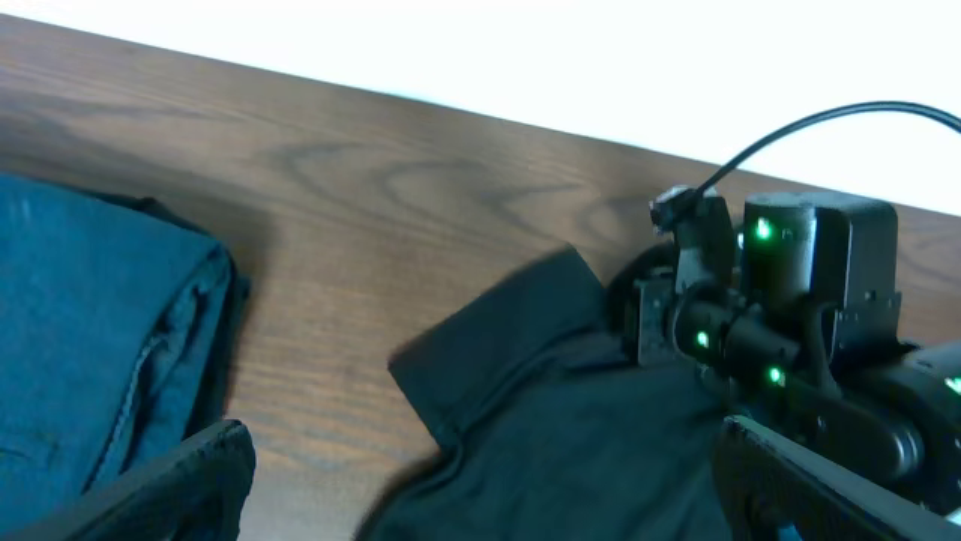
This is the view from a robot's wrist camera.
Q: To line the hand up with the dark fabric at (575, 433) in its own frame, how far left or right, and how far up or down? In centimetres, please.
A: right by 7.6 centimeters, down by 23.3 centimeters
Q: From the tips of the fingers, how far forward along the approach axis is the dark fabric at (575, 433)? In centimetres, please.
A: about 23.9 centimeters
